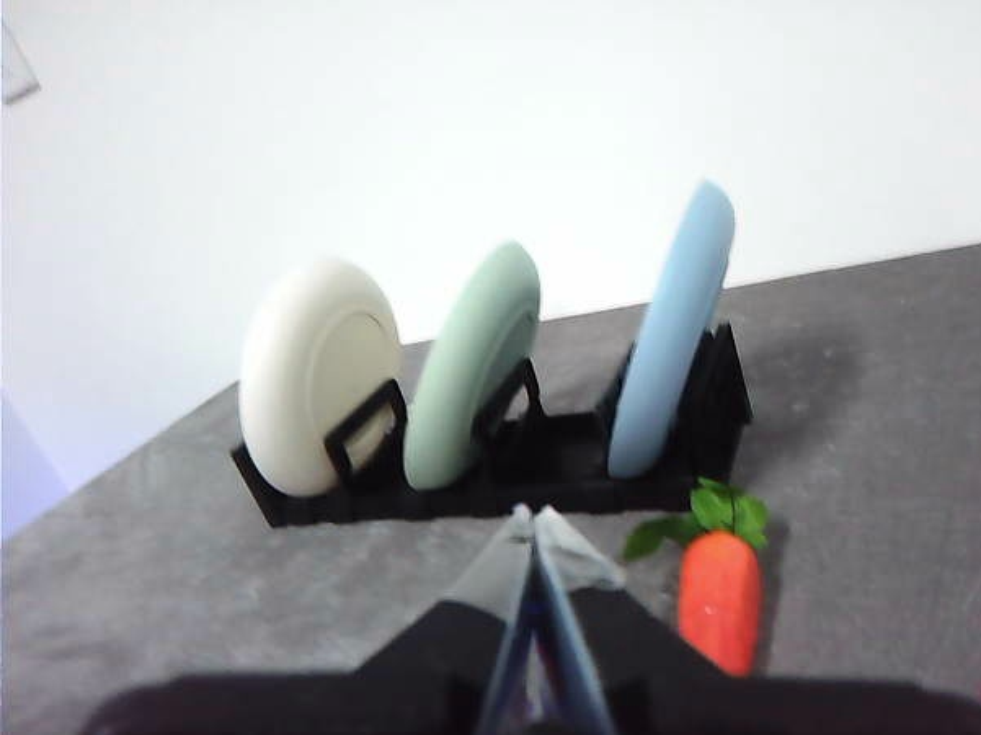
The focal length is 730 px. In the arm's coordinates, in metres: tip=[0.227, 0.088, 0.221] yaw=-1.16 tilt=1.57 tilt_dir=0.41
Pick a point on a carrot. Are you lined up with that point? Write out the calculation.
Carrot: at (720, 598)
Where the gripper would land if lowered vertically: below the picture
Gap right in the picture ≈ 0.048 m
Gap up in the picture ≈ 0.180 m
Picture right, in the arm's axes = (cos(yaw), sin(yaw)) = (cos(-1.16), sin(-1.16)) = (0.399, -0.917)
Picture up, in the arm's axes = (-sin(yaw), cos(yaw)) = (0.917, 0.399)
Move = gap right × picture right + gap up × picture up = 0.048 × (0.399, -0.917) + 0.180 × (0.917, 0.399) = (0.184, 0.028) m
Target = tip + move = (0.227, 0.088) + (0.184, 0.028) = (0.411, 0.116) m
Distance to move = √(0.184² + 0.028²) = 0.186 m
Lined up (within 0.02 m)? 0.186 ≥ 0.02, so no
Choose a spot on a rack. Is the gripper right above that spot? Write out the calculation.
Rack: at (492, 466)
Where the gripper would land if lowered vertically: below the picture
Gap right in the picture ≈ -0.076 m
Gap up in the picture ≈ 0.371 m
Picture right, in the arm's axes = (cos(yaw), sin(yaw)) = (cos(-1.16), sin(-1.16)) = (0.399, -0.917)
Picture up, in the arm's axes = (-sin(yaw), cos(yaw)) = (0.917, 0.399)
Move = gap right × picture right + gap up × picture up = -0.076 × (0.399, -0.917) + 0.371 × (0.917, 0.399) = (0.310, 0.218) m
Target = tip + move = (0.227, 0.088) + (0.310, 0.218) = (0.537, 0.306) m
Distance to move = √(0.310² + 0.218²) = 0.379 m
Lined up (within 0.02 m)? 0.379 ≥ 0.02, so no
